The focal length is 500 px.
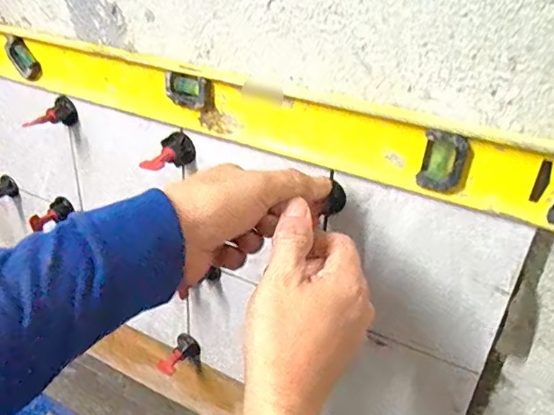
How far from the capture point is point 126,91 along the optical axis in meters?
0.476

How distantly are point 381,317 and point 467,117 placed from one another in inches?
7.41

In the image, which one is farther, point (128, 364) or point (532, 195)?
point (128, 364)

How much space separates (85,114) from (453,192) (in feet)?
1.208

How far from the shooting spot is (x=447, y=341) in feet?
1.385

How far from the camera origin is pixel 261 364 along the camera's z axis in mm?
283

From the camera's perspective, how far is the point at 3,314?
0.787 ft

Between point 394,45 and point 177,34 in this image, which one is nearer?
point 394,45

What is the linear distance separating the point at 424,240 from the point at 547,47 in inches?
6.06

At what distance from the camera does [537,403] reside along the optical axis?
432 mm

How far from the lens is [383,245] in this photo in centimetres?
40.6

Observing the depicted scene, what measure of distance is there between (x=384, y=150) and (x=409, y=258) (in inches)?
3.53

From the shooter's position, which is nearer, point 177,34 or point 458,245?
point 458,245

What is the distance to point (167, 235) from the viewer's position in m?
0.295

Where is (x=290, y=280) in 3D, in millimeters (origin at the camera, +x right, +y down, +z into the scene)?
(8, 44, 306)

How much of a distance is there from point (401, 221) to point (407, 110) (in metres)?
0.084

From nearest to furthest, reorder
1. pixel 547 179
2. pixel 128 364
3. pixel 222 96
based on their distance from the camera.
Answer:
pixel 547 179 → pixel 222 96 → pixel 128 364

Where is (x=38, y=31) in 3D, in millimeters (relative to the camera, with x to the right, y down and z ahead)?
(-250, -185, 515)

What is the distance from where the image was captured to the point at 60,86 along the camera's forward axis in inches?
20.35

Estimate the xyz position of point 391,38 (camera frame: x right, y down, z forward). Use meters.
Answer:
(0.080, -0.119, 0.355)

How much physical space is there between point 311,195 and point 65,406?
0.792m

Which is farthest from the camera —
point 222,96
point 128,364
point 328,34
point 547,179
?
point 128,364

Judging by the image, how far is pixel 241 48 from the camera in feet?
1.358
